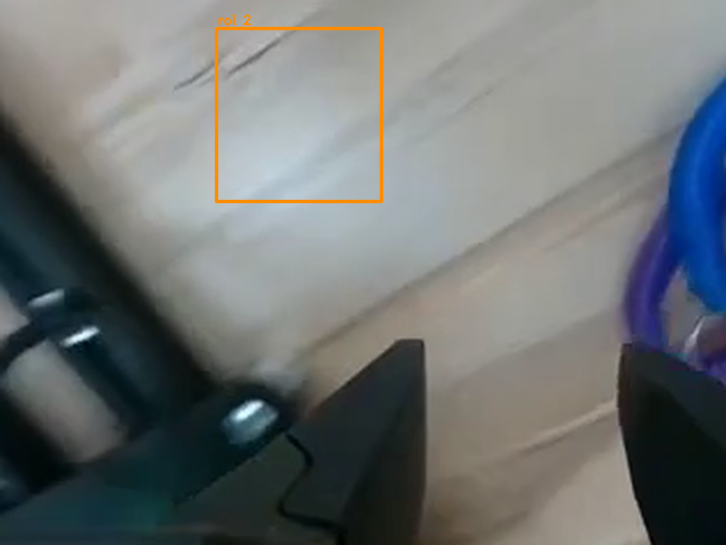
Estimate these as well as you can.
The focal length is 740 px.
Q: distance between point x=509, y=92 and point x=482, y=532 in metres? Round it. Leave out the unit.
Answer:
0.12
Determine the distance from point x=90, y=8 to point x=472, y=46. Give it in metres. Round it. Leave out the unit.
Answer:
0.09
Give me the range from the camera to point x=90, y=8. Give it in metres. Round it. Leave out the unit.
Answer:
0.17
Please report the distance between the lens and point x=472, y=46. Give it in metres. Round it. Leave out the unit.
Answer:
0.16
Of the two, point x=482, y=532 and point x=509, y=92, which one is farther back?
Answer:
point x=482, y=532
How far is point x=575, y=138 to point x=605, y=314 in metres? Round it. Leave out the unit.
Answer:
0.04
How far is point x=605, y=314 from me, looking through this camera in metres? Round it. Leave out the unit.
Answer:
0.18
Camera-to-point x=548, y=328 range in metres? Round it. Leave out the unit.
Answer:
0.18
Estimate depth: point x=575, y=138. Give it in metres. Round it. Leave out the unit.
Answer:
0.16
